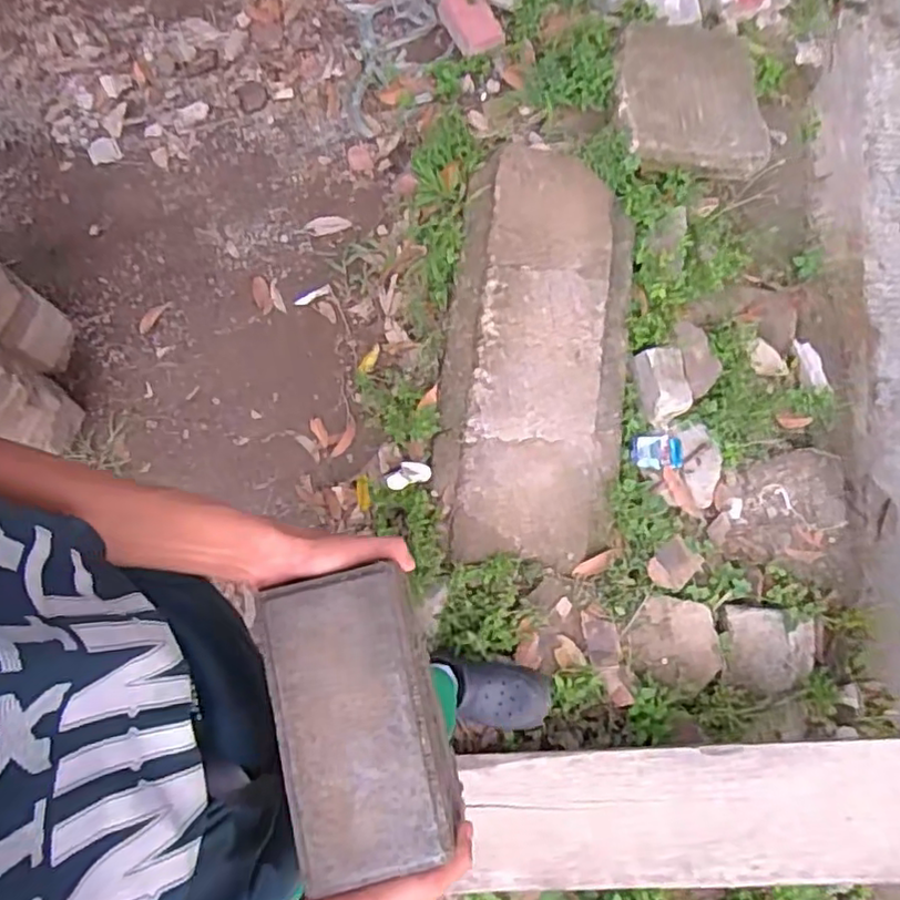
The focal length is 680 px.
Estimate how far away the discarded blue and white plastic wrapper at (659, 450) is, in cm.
152.9
